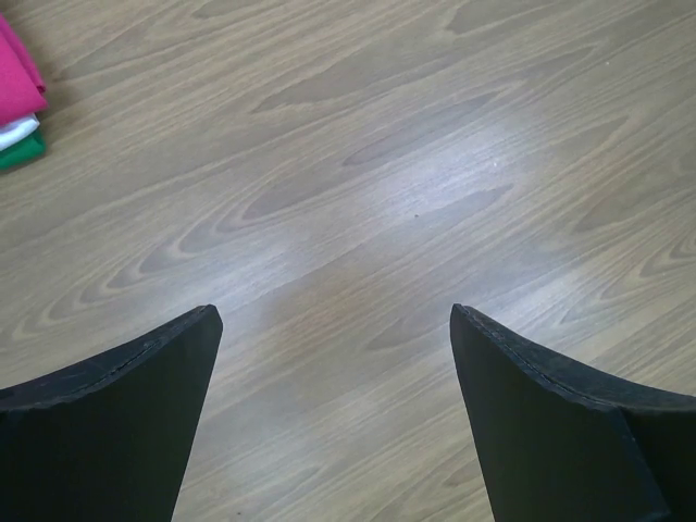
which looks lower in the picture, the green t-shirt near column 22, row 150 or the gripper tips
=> The gripper tips.
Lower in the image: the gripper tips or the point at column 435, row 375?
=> The point at column 435, row 375.
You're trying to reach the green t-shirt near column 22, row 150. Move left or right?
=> Left.
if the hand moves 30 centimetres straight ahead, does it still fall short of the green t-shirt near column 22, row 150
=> No.
